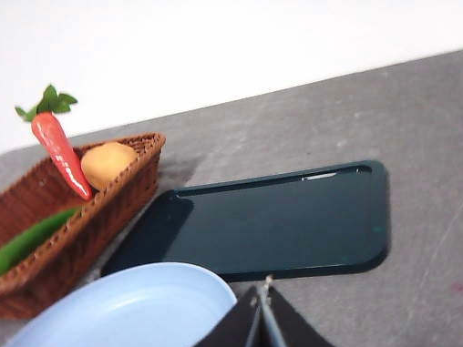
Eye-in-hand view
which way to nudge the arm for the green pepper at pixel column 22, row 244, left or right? Left.
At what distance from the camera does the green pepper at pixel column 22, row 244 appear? About 0.420 metres.
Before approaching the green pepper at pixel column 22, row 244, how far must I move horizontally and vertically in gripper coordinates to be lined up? Left: 0.243 metres, down: 0.106 metres.
